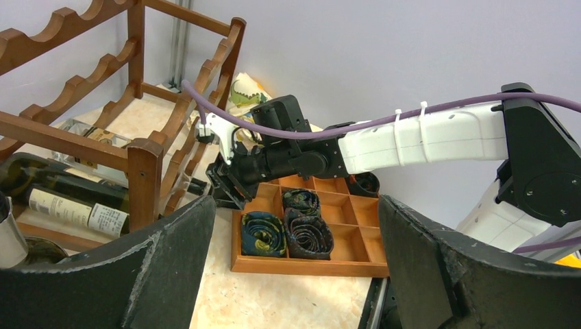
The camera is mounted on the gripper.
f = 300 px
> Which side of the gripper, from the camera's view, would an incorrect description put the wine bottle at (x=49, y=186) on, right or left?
right
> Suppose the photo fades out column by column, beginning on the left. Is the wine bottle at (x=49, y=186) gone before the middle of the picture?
yes
